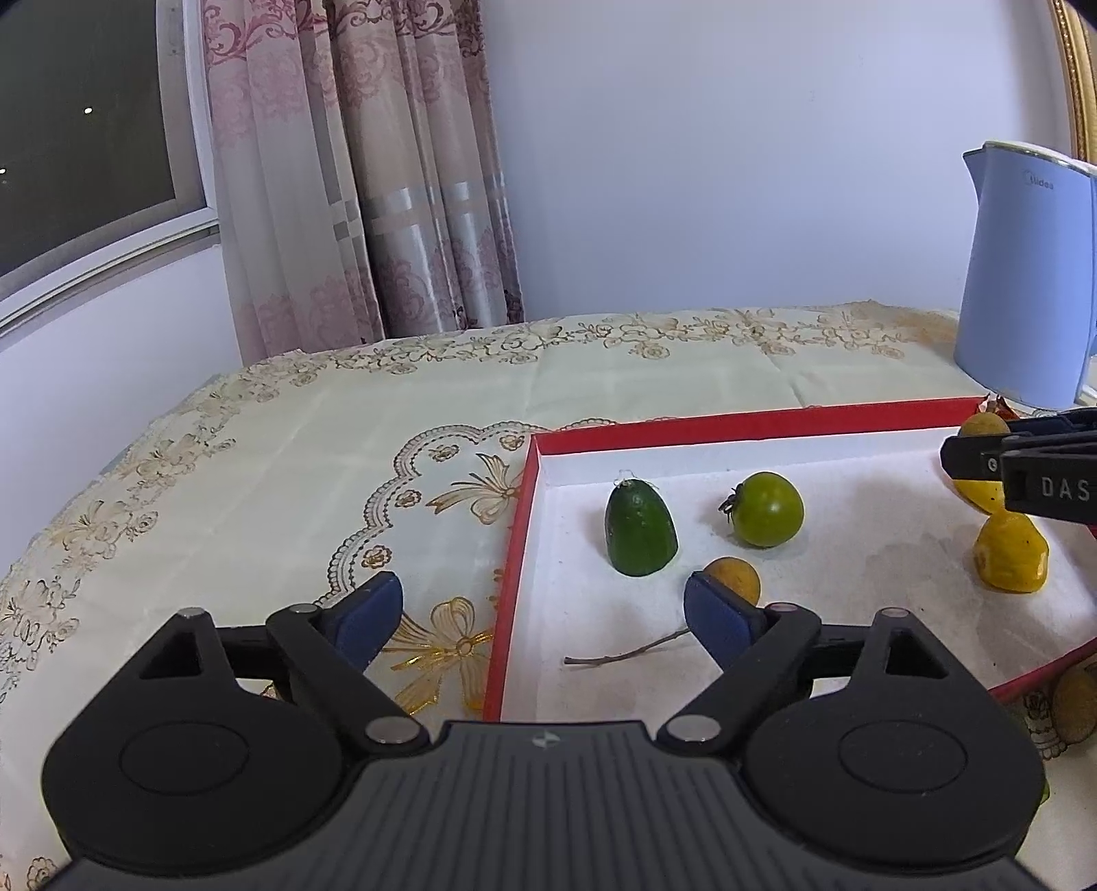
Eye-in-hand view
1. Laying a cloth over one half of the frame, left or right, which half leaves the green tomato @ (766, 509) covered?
right
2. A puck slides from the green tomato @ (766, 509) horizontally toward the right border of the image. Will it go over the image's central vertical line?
no
